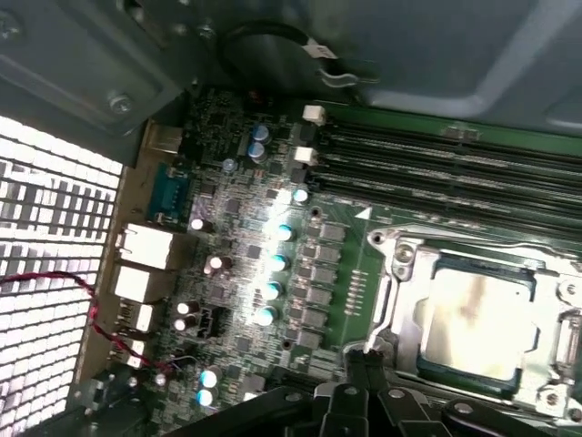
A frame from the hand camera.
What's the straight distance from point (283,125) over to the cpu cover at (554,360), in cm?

About 16.0 centimeters apart.

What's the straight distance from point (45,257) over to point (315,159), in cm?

About 11.6 centimeters apart.

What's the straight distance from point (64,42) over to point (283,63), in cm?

About 8.6 centimeters apart.

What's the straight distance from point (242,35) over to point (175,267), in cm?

About 10.5 centimeters apart.

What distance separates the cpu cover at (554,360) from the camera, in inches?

About 5.8 inches.

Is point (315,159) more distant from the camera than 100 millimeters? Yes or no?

Yes

